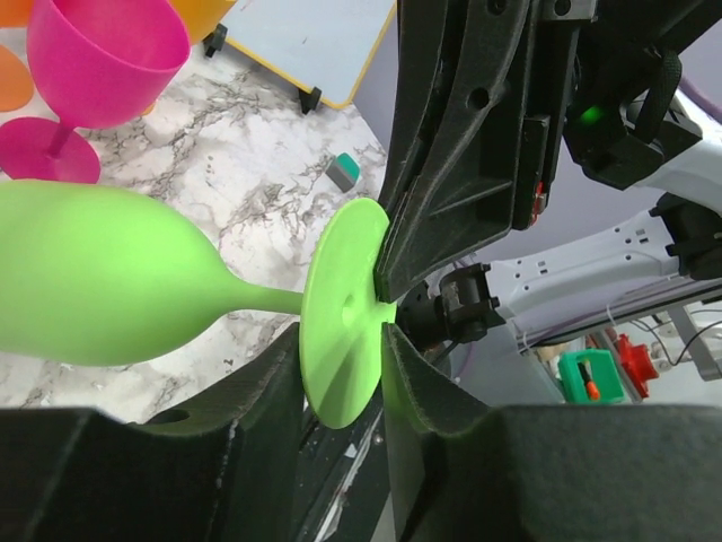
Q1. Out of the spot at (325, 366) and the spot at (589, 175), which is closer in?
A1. the spot at (325, 366)

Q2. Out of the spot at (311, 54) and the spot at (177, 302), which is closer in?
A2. the spot at (177, 302)

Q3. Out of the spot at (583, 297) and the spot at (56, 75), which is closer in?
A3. the spot at (56, 75)

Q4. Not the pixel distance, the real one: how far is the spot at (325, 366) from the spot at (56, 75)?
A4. 26.4 cm

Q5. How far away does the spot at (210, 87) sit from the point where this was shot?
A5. 53.8 cm

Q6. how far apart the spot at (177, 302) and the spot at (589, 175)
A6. 25.9 cm

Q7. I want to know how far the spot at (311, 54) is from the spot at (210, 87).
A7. 16.0 cm

